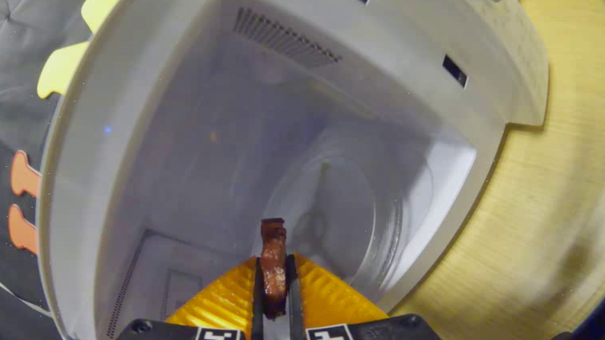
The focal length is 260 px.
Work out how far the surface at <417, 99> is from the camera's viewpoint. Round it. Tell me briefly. The camera sees the surface at <417, 99> at a depth of 0.13 m.
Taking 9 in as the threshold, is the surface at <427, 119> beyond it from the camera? no
